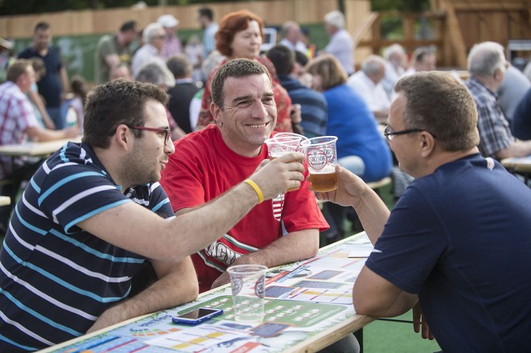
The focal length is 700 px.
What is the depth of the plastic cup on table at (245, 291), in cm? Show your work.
Endpoints: (247, 264), (247, 324)
True size ~ 18.2 cm
Apparent size = 324 - 264 = 60 px
Depth = focal length * true size / apparent size = 700 * 18.2 / 60 = 212.3 cm
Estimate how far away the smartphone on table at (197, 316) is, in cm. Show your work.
Endpoints: (176, 324), (219, 309)
True size ~ 14.4 cm
Apparent size = sqrt((219 - 176)**2 + (324 - 309)**2) = 46 px
Depth = focal length * true size / apparent size = 700 * 14.4 / 46 = 219.1 cm
